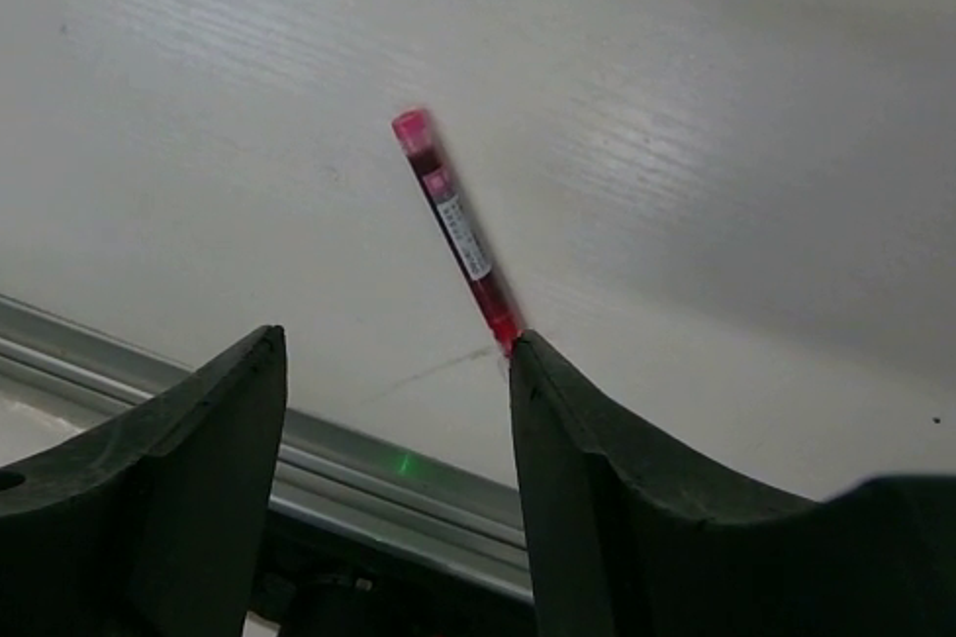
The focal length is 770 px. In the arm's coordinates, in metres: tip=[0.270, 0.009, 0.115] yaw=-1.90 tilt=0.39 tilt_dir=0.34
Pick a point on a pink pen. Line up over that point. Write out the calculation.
Pink pen: at (414, 128)
Where the gripper would land: (490, 131)
Offset right in the image: about -0.023 m
Offset up in the image: about 0.000 m
Image right, in the arm's axes = (cos(yaw), sin(yaw)) = (cos(-1.90), sin(-1.90)) = (-0.323, -0.946)
Image up, in the arm's axes = (-sin(yaw), cos(yaw)) = (0.946, -0.323)
Move = offset right * image right + offset up * image up = -0.023 * (-0.323, -0.946) + 0.000 * (0.946, -0.323) = (0.007, 0.022) m
Target = tip + move = (0.270, 0.009) + (0.007, 0.022) = (0.277, 0.031) m
Distance to move = sqrt(0.007^2 + 0.022^2) = 0.023 m
Lined up already (within 0.02 m)? 0.023 >= 0.02, so no
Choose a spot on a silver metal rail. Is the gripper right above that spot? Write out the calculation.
Silver metal rail: at (343, 481)
Where the gripper would land: (490, 131)
Offset right in the image: about -0.061 m
Offset up in the image: about -0.181 m
Image right, in the arm's axes = (cos(yaw), sin(yaw)) = (cos(-1.90), sin(-1.90)) = (-0.323, -0.946)
Image up, in the arm's axes = (-sin(yaw), cos(yaw)) = (0.946, -0.323)
Move = offset right * image right + offset up * image up = -0.061 * (-0.323, -0.946) + (-0.181) * (0.946, -0.323) = (-0.152, 0.116) m
Target = tip + move = (0.270, 0.009) + (-0.152, 0.116) = (0.118, 0.125) m
Distance to move = sqrt((-0.152)^2 + 0.116^2) = 0.191 m
Lined up (within 0.02 m)? 0.191 >= 0.02, so no
